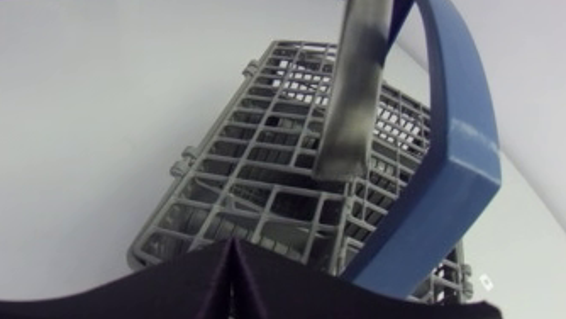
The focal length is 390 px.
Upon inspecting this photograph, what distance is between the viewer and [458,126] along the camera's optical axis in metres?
0.080

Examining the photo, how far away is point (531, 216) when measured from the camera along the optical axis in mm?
472

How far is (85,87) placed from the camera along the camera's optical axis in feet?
1.171

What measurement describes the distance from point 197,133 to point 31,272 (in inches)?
8.02

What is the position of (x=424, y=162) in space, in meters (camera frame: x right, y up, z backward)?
(0.032, -0.001, -0.084)

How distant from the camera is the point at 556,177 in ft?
1.662

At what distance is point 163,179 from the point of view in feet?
1.022

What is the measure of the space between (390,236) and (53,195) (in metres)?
0.265

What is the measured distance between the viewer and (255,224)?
5.80 inches

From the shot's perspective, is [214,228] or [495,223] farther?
[495,223]

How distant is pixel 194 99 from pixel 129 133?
0.299 feet

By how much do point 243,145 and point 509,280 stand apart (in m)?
0.361

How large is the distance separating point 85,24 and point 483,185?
0.512 meters

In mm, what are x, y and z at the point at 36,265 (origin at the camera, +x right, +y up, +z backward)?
(-164, -74, -216)

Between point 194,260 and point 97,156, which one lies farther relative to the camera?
point 97,156

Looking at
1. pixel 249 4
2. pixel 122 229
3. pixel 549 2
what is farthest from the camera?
pixel 249 4

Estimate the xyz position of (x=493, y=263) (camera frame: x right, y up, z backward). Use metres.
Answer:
(0.239, -0.117, -0.375)

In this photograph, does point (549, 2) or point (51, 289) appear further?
point (549, 2)

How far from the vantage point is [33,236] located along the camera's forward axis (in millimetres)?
229

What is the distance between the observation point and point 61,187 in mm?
267

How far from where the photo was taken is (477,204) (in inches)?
3.08

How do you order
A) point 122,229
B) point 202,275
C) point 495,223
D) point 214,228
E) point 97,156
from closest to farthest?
point 202,275, point 214,228, point 122,229, point 97,156, point 495,223
